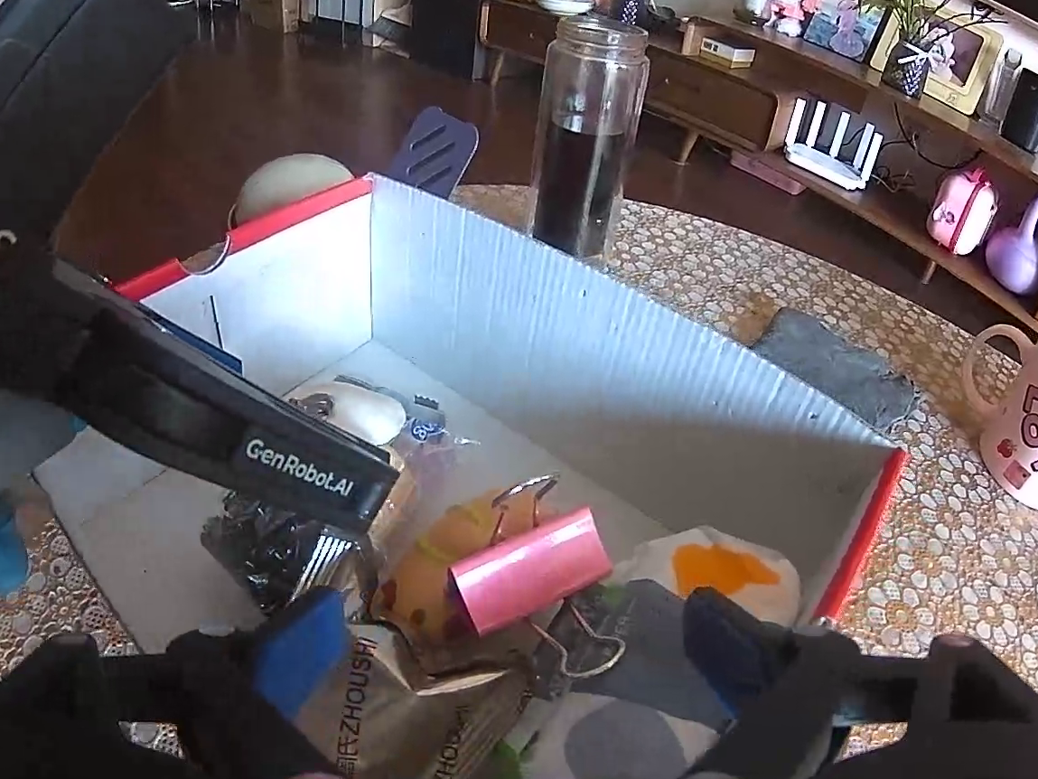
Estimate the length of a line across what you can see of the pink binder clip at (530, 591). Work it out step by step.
Actual span ≈ 4.9 cm
Opposite edges: (469, 616), (609, 559)
Apparent span = sqrt((609 - 469)^2 + (616 - 559)^2) = 151 px
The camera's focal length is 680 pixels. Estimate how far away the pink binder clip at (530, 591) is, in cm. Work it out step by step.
Depth = focal length * actual span / apparent span = 680 * 4.9 / 151 = 22.1 cm
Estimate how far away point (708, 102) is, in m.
1.65
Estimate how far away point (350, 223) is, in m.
0.32
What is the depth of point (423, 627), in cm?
22.4
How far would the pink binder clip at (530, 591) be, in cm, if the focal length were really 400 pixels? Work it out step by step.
Depth = focal length * actual span / apparent span = 400 * 4.9 / 151 = 13.0 cm
